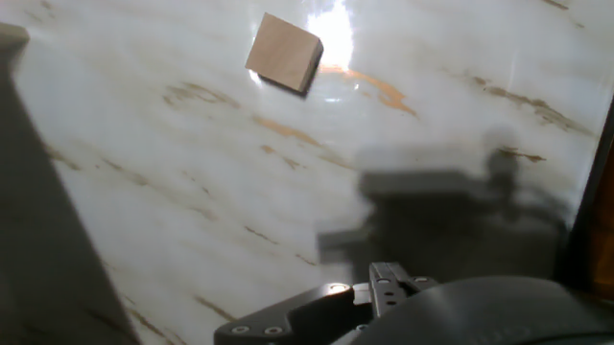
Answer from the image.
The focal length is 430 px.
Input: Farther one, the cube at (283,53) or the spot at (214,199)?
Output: the spot at (214,199)
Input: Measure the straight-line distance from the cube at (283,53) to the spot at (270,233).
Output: approx. 180 mm
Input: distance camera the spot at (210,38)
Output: approx. 410 mm
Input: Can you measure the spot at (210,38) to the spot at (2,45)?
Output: approx. 204 mm
